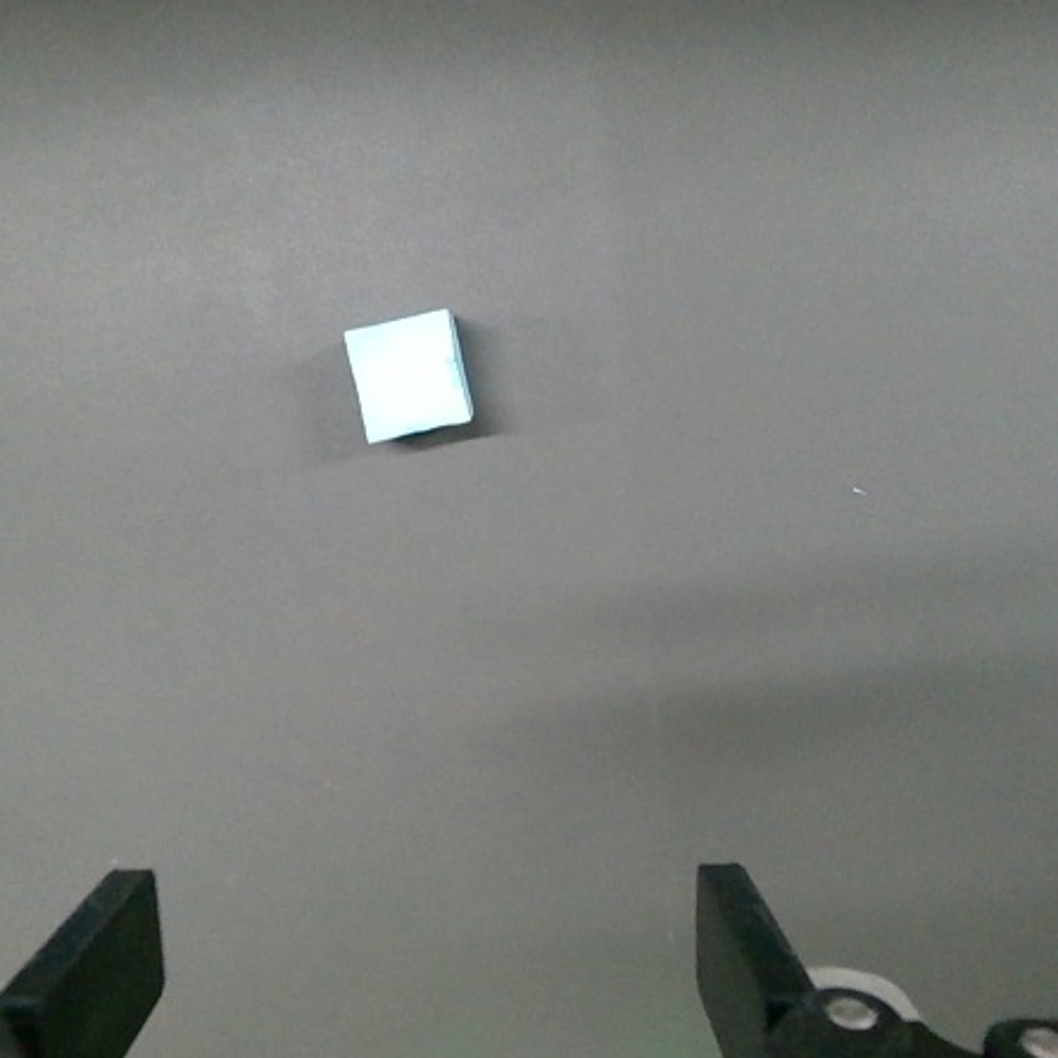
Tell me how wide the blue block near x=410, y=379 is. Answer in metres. Best guess: 0.062 metres.
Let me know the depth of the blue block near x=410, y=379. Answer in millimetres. 510 millimetres.
